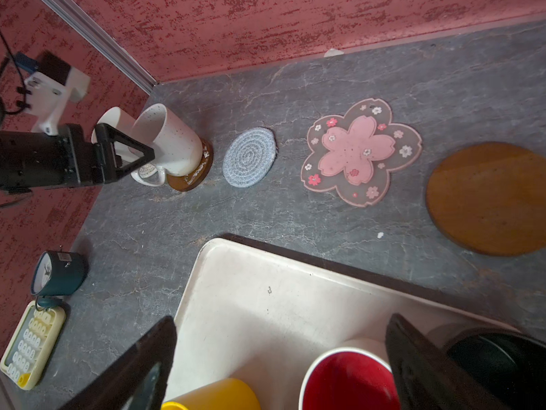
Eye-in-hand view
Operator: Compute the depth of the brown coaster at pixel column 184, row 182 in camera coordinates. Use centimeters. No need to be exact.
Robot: 44 cm
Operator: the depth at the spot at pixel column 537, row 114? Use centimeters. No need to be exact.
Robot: 24 cm
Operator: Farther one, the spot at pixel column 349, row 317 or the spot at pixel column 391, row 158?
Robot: The spot at pixel column 391, row 158
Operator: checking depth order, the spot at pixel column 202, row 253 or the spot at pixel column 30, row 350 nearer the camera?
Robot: The spot at pixel column 202, row 253
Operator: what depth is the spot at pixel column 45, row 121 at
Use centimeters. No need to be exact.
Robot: 27 cm
